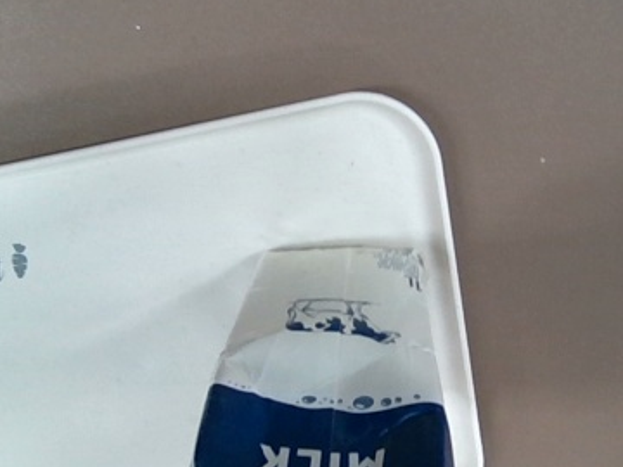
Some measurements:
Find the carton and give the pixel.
(331, 462)
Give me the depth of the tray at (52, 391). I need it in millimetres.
325
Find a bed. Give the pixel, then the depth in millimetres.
Not in frame.
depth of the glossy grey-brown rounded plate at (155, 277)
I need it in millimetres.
Not visible.
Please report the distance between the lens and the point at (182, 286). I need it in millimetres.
302
